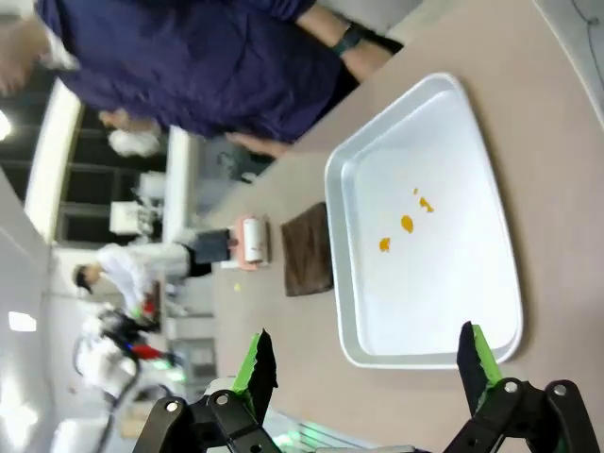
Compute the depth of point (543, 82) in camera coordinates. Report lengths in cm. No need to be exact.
26 centimeters

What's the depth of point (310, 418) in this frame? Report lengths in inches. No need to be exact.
24 inches

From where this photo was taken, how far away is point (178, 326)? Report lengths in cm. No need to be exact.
293 centimeters

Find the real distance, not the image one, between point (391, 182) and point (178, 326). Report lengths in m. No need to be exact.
2.87 meters

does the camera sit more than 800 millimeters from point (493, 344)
no

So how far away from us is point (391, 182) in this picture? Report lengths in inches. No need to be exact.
19 inches

